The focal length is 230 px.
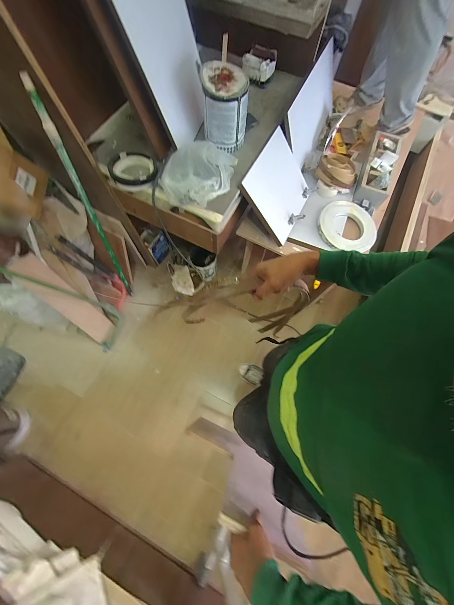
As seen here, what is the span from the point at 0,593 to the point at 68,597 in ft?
0.643

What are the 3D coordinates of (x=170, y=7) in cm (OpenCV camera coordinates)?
(-17.4, -91.4, 71.2)

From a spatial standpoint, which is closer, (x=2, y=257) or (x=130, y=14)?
(x=130, y=14)

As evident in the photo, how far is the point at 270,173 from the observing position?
103.9cm

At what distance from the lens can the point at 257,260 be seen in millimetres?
1431

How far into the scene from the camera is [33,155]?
95.6cm

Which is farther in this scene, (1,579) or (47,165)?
(47,165)

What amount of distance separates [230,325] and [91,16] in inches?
51.25

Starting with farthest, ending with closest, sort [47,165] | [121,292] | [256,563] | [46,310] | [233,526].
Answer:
1. [121,292]
2. [46,310]
3. [47,165]
4. [233,526]
5. [256,563]

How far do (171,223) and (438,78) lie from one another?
1773mm

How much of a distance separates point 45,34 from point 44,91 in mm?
166

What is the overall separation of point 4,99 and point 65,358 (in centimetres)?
124.9

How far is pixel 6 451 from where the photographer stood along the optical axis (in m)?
1.211

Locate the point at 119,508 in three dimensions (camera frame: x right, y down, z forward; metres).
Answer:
(-0.545, 1.041, 1.159)

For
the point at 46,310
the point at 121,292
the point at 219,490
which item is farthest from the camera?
the point at 121,292

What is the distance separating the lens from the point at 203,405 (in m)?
1.383

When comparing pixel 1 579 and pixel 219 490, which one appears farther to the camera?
pixel 219 490

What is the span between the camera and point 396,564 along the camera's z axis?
0.586 feet

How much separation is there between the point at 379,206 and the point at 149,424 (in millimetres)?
1672

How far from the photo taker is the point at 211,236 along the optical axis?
940 millimetres

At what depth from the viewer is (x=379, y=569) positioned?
0.191 meters

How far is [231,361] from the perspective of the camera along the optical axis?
146.7 centimetres

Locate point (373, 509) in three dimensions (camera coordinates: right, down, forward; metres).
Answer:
(0.128, 0.181, 0.202)
